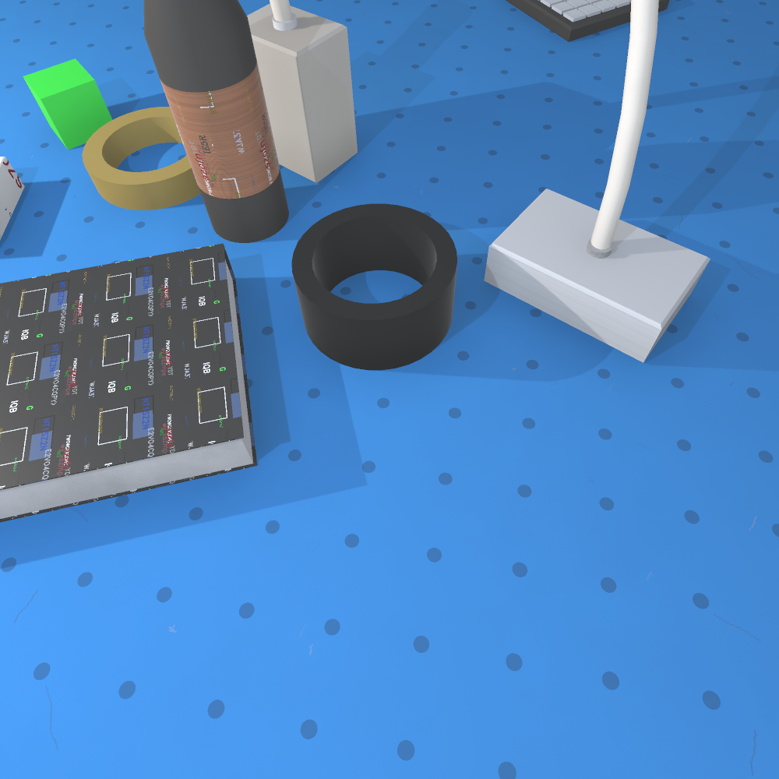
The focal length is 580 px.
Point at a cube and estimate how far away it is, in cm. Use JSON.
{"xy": [69, 101], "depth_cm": 48.7}
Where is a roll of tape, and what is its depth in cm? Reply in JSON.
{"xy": [371, 250], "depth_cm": 40.0}
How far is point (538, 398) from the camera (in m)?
0.351
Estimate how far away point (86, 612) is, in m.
0.289
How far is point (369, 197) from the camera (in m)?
0.462
